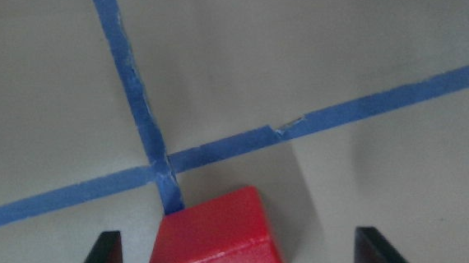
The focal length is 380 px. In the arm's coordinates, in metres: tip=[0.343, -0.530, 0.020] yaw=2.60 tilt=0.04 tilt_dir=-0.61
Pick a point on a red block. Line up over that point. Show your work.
Red block: at (215, 249)
Spot straight below the gripper: (236, 239)
Error right in the image: about -0.008 m
Error up in the image: about 0.007 m (measured parallel to the ground, though from here the point appears below the landing spot)
Image right, in the arm's axes = (cos(yaw), sin(yaw)) = (cos(2.60), sin(2.60)) = (-0.857, 0.516)
Image up, in the arm's axes = (-sin(yaw), cos(yaw)) = (-0.516, -0.857)
Move = error right * image right + error up * image up = -0.008 * (-0.857, 0.516) + 0.007 * (-0.516, -0.857) = (0.003, -0.010) m
Target = tip + move = (0.343, -0.530) + (0.003, -0.010) = (0.346, -0.540) m
Length of the move = sqrt(0.003^2 + (-0.010)^2) = 0.010 m
Lined up before the move (within 0.02 m)? 0.010 < 0.02, so yes
